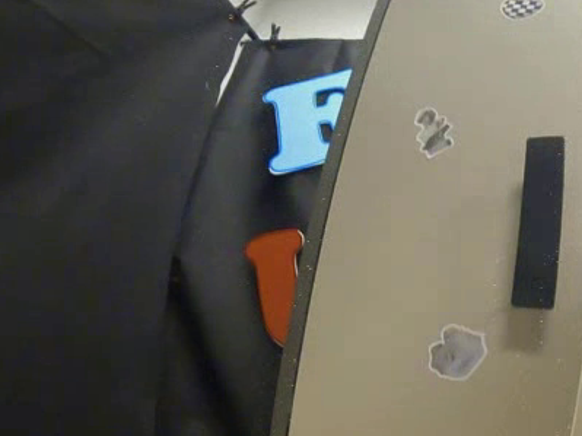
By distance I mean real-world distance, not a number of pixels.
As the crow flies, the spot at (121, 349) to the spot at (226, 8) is 108 cm.
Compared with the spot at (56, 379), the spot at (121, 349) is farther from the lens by 17 cm.
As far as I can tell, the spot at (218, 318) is 105 cm from the camera.
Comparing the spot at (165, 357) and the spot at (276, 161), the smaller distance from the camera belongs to the spot at (165, 357).
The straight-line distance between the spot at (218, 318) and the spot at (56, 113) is 63 cm.
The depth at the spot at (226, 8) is 127 cm.
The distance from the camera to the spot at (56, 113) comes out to 79 cm.
